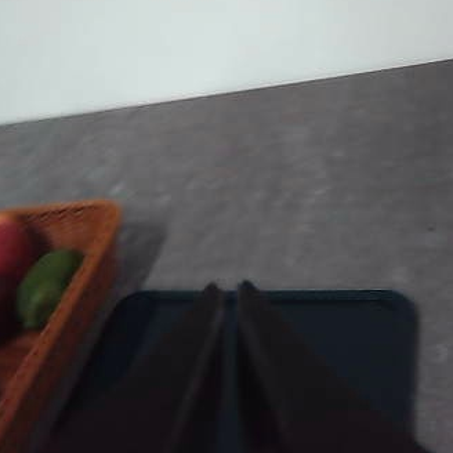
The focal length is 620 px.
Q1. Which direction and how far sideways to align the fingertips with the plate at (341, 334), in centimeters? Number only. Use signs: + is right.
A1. 8.6

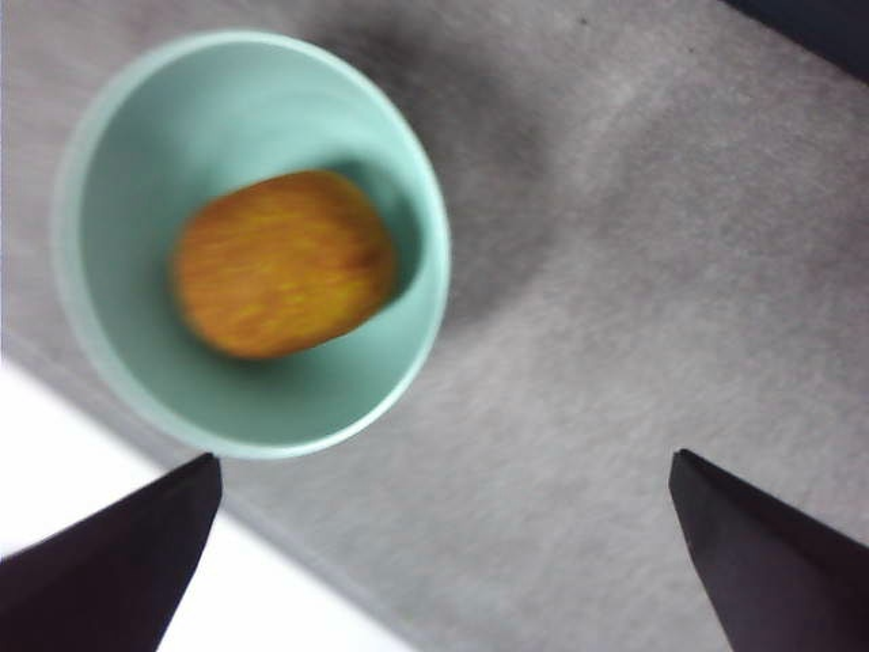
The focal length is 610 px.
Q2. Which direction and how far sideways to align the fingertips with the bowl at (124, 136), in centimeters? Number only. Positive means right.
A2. -9.9

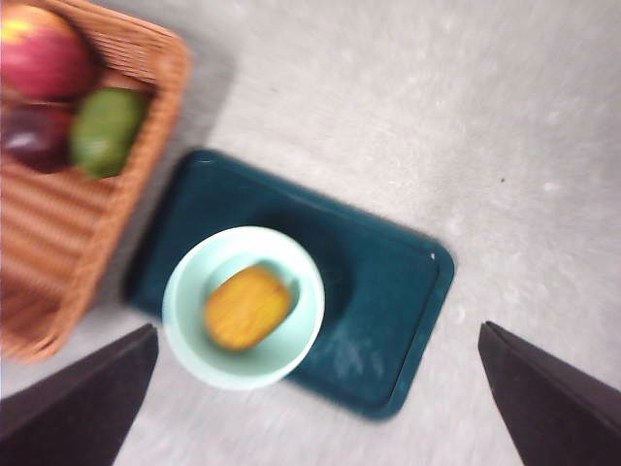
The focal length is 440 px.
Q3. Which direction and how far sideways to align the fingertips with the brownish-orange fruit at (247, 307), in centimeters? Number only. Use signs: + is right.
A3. -5.6

